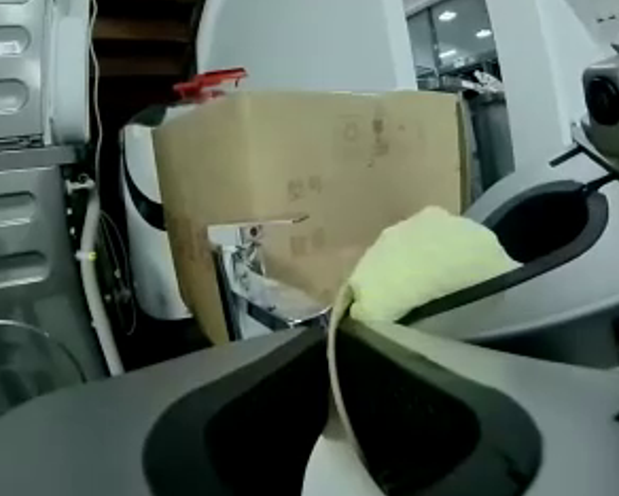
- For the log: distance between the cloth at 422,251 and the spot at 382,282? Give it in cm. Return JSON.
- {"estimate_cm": 2.1}
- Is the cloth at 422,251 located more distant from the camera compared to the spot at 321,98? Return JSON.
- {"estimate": false}
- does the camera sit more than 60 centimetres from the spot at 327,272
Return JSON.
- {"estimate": false}
